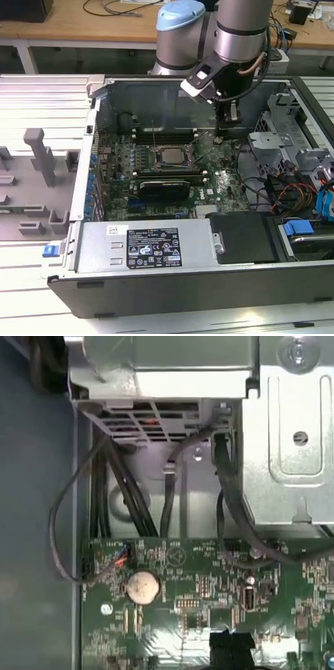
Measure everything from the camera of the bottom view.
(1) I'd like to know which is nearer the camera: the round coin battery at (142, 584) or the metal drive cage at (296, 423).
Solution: the metal drive cage
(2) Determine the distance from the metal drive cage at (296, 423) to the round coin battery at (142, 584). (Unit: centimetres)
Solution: 13.6 centimetres
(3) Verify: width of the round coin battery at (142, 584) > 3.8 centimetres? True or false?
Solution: false
